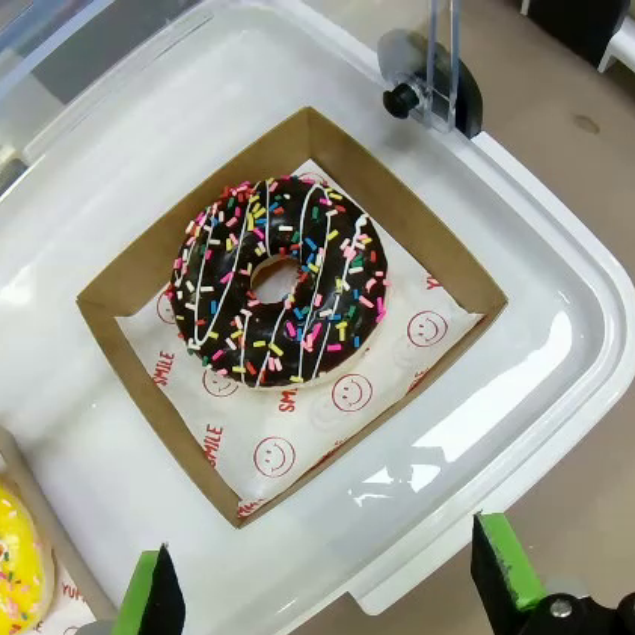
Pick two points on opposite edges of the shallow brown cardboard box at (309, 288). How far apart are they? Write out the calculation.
Physical size ≈ 14.8 cm
Edges: (147, 419), (419, 201)
Apparent size = √((419 - 147)² + (419 - 201)²) = 349 px
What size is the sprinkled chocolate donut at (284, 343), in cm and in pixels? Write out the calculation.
Physical size ≈ 8.8 cm
Edges: (174, 310), (382, 252)
Apparent size = √((382 - 174)² + (310 - 252)²) = 216 px
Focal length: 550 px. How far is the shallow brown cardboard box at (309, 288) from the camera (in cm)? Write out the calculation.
Distance from the camera = focal length · physical size / apparent size = 550 · 14.8 / 349 = 23.3 cm
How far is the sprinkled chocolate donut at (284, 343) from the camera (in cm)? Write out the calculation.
Distance from the camera = focal length · physical size / apparent size = 550 · 8.8 / 216 = 22.4 cm
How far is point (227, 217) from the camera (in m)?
0.22
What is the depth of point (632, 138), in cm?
23.9
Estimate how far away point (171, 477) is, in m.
0.25
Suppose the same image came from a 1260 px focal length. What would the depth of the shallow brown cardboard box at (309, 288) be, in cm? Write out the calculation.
Distance from the camera = focal length · physical size / apparent size = 1260 · 14.8 / 349 = 53.4 cm
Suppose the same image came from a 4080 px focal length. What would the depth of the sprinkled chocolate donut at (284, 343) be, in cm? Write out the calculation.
Distance from the camera = focal length · physical size / apparent size = 4080 · 8.8 / 216 = 166.2 cm
